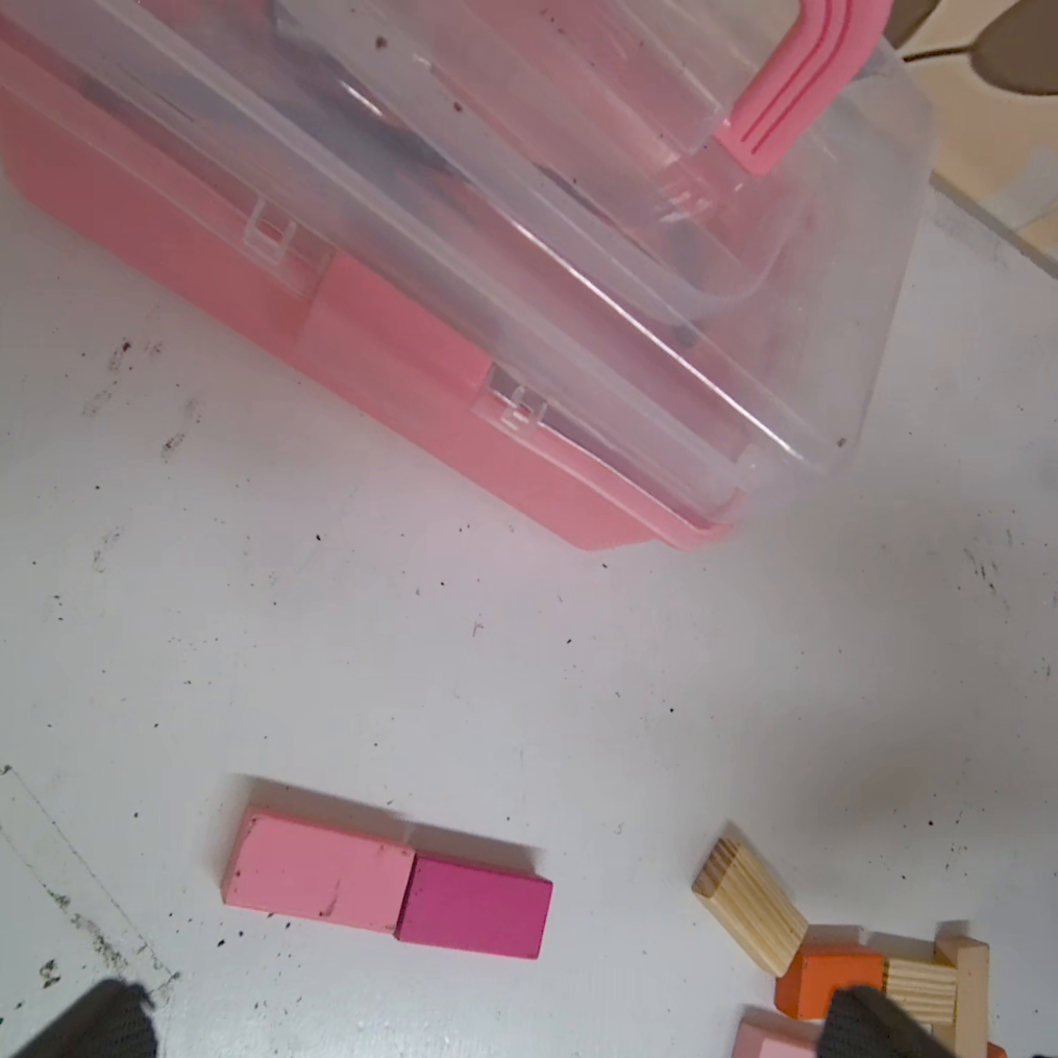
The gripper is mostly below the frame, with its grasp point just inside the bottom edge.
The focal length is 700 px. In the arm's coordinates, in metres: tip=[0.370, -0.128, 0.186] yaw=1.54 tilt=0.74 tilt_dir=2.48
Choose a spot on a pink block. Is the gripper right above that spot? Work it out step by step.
Pink block: pixel (310, 870)
Going straight down, the gripper lands at: (270, 835)
Gap right in the picture ≈ 0.013 m
Gap up in the picture ≈ -0.012 m
Picture right, in the arm's axes = (cos(yaw), sin(yaw)) = (cos(1.54), sin(1.54)) = (0.031, 1.000)
Picture up, in the arm's axes = (-sin(yaw), cos(yaw)) = (-1.000, 0.031)
Move = gap right · picture right + gap up · picture up = 0.013 · (0.031, 1.000) + (-0.012) · (-1.000, 0.031) = (0.012, 0.013) m
Target = tip + move = (0.370, -0.128) + (0.012, 0.013) = (0.382, -0.115) m
Length of the move = √(0.012² + 0.013²) = 0.018 m
Lined up (within 0.02 m)? 0.018 < 0.02, so yes
